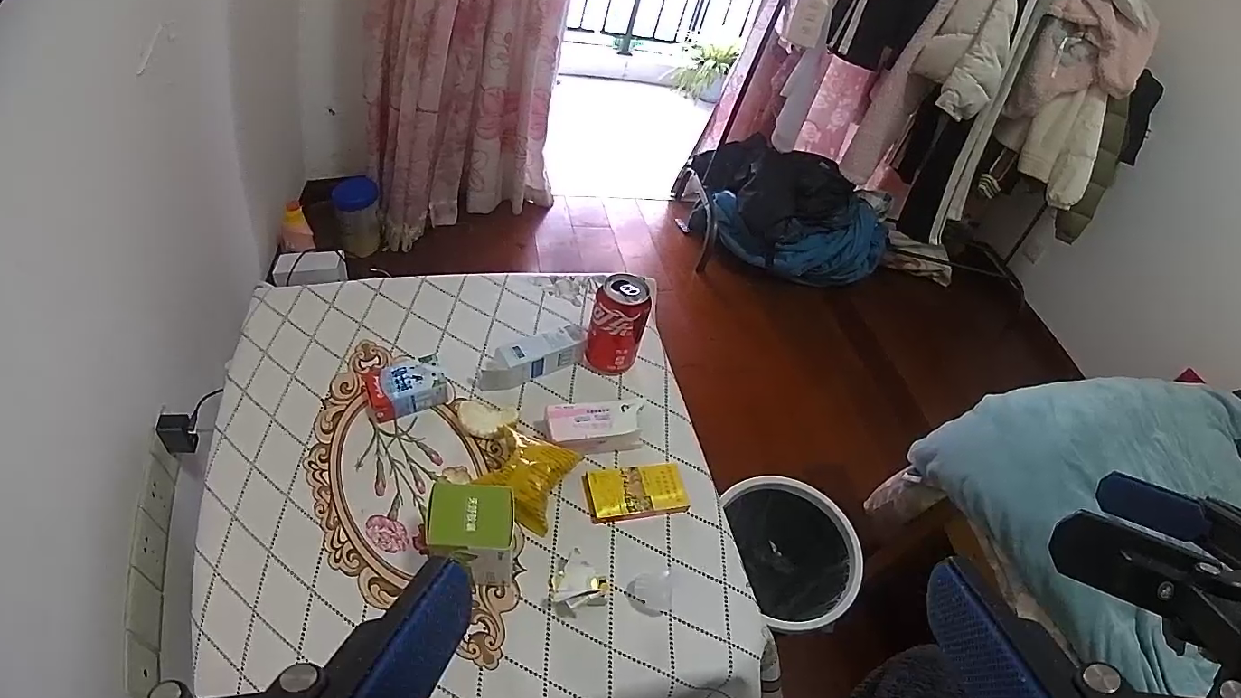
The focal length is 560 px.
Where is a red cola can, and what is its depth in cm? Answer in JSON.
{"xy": [616, 325], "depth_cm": 59.6}
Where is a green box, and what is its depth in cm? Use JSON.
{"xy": [469, 516], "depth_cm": 40.5}
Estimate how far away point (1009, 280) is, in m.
2.01
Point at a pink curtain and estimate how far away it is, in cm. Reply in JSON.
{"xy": [456, 10], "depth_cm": 92.5}
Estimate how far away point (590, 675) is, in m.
0.43
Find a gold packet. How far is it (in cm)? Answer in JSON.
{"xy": [638, 495], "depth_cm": 55.2}
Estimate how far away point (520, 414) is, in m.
0.58
